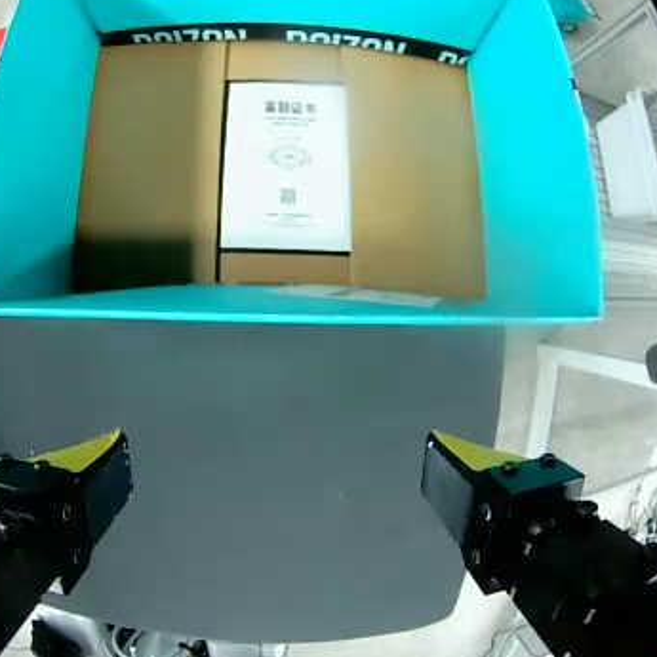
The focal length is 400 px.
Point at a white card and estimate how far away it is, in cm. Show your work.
Location: (286, 166)
Endpoints: (223, 168), (347, 168)
Size in the image = 347 - 223 = 124 px
True size ~ 11.1 cm
Distance = focal length * true size / size in the image = 400 * 11.1 / 124 = 35.8 cm
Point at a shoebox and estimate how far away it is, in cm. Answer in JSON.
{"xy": [42, 96], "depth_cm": 25.0}
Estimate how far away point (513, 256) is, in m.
0.30
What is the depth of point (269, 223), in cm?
34.7
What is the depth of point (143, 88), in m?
0.34
